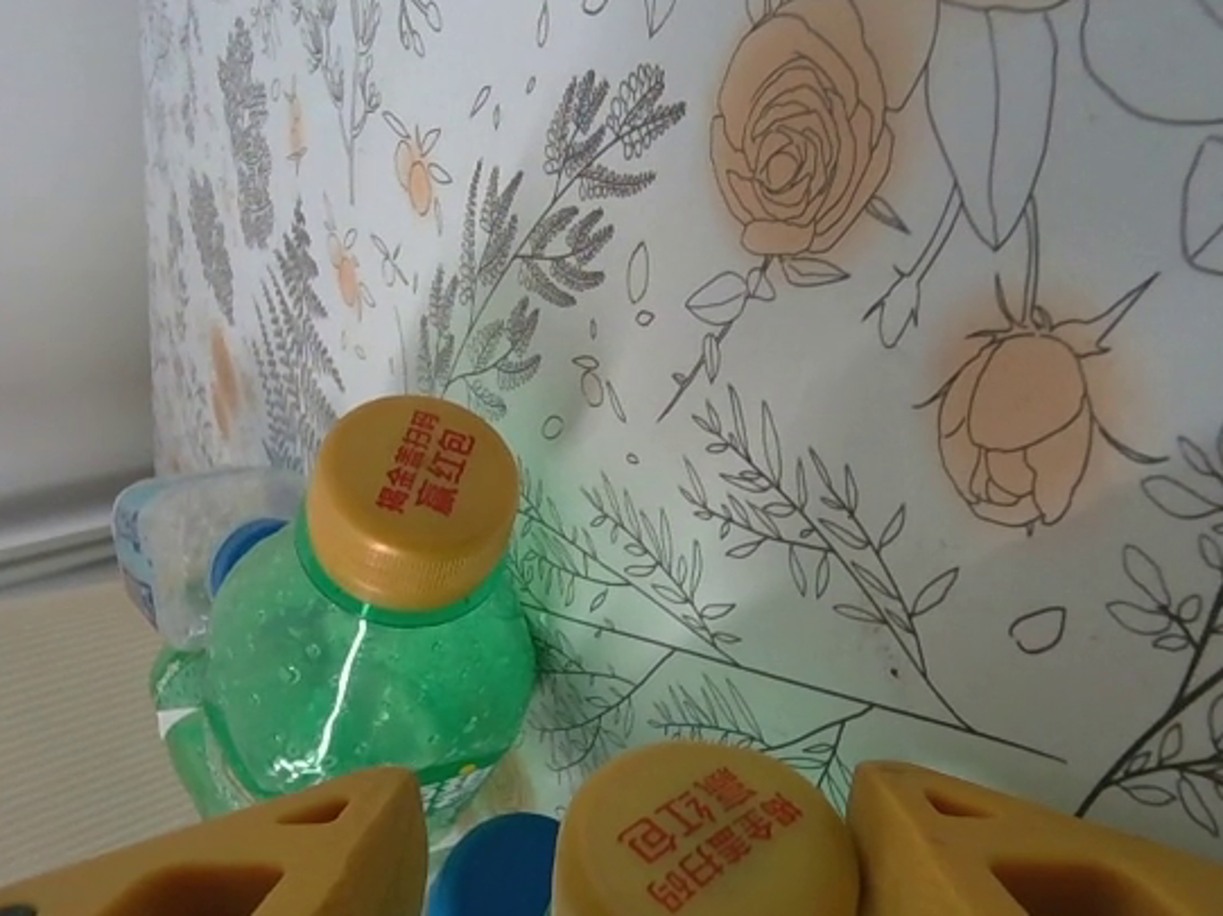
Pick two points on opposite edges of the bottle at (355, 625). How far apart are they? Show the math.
Actual size: about 5.9 cm
Endpoints: (250, 548), (512, 741)
Size in the image = sqrt((512 - 250)^2 + (741 - 548)^2) = 325 px
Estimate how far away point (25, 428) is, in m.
0.707
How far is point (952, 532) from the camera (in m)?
0.092
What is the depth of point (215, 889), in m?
0.072
